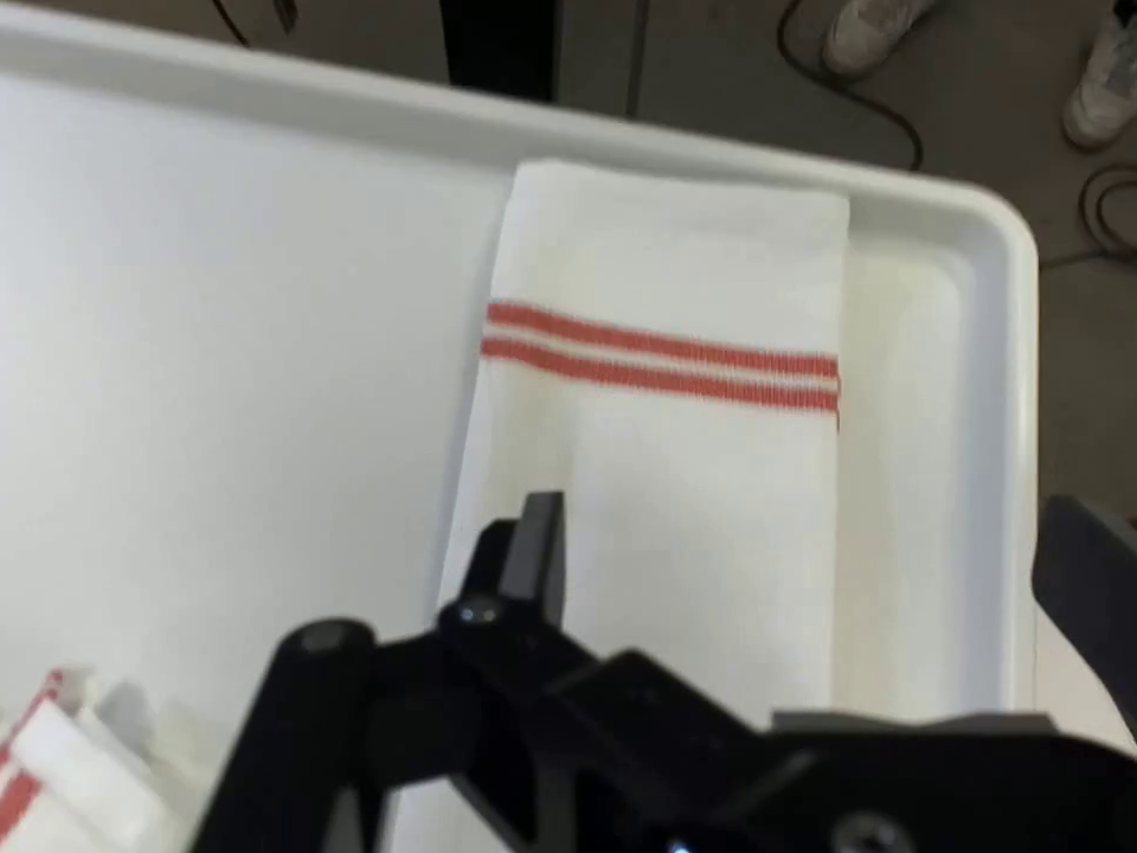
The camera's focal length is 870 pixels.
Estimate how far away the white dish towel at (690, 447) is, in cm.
32.8
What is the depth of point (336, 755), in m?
0.09
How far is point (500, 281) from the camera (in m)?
0.34
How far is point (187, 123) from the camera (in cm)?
36.6
